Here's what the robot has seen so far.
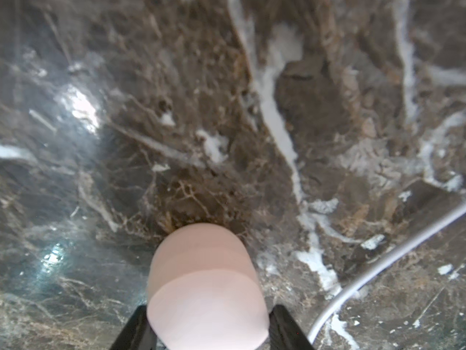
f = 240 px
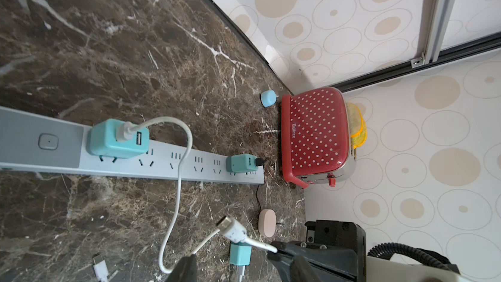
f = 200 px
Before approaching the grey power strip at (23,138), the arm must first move 17.7 cm left and 2.5 cm up.
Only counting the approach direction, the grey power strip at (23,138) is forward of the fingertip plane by 8.7 cm.
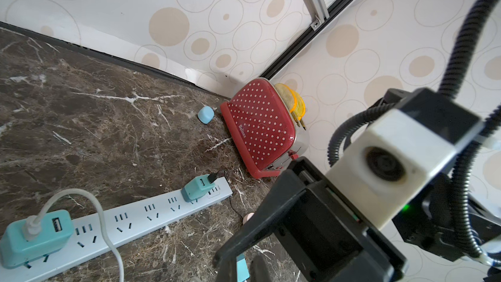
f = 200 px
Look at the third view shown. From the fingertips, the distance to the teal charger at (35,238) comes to 17.9 cm.
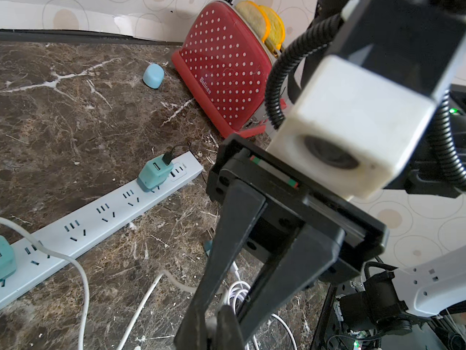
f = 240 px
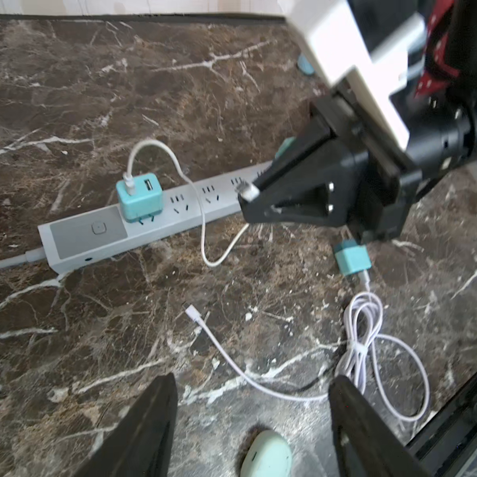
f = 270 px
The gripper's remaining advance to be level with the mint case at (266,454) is 8.4 cm.
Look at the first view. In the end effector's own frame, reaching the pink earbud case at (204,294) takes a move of 0.2 cm left, 2.3 cm up and 0.9 cm back.
